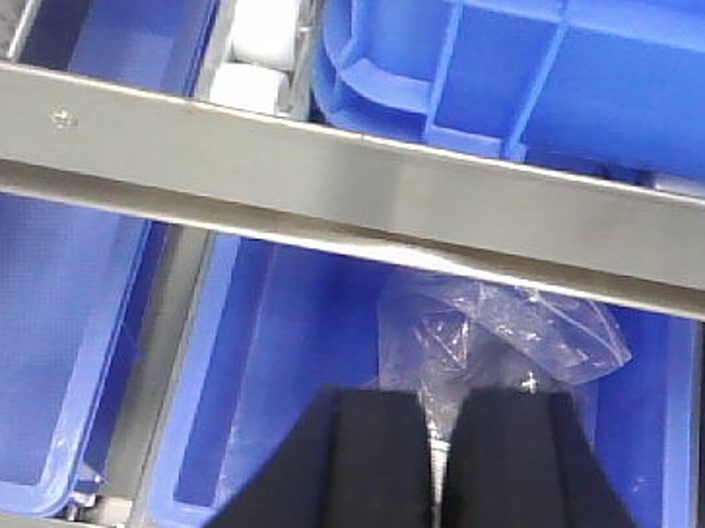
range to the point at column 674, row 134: 0.289 metres
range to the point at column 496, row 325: 0.733 metres
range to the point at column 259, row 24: 0.344 metres
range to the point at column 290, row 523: 0.090 metres
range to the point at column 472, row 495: 0.096 metres
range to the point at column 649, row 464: 0.694 metres
